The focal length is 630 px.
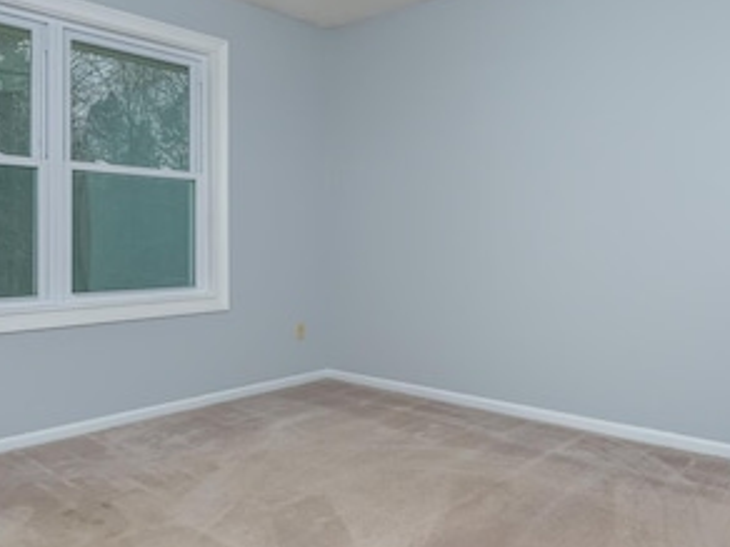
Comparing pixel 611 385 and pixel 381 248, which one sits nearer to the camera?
pixel 611 385

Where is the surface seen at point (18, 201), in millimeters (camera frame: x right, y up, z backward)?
(-1706, 364, -3231)

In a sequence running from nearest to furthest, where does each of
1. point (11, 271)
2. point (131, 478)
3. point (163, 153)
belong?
point (131, 478) → point (11, 271) → point (163, 153)

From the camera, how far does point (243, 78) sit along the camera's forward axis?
4029mm

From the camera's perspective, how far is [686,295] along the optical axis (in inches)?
113

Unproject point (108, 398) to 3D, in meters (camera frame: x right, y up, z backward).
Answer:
(-1.36, -0.67, -3.47)

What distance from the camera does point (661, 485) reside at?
8.15 feet

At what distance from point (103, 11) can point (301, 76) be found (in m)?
1.37

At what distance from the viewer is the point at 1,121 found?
314 cm

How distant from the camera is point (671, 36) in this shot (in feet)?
9.42

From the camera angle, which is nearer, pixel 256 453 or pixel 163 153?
pixel 256 453

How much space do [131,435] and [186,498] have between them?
0.94m

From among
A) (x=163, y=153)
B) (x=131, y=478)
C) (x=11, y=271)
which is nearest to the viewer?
(x=131, y=478)

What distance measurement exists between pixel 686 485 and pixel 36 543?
94.8 inches

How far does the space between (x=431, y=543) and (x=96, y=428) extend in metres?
2.08

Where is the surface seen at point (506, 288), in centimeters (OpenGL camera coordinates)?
(83, -8, -357)

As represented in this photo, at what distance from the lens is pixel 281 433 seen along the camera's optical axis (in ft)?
10.8

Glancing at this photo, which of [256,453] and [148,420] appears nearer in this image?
[256,453]

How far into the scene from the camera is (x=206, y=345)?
3.90 meters

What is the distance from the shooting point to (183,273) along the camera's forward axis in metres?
3.92

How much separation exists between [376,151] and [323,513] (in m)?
2.57

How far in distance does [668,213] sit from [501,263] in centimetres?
98

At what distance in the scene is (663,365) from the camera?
2.94 meters
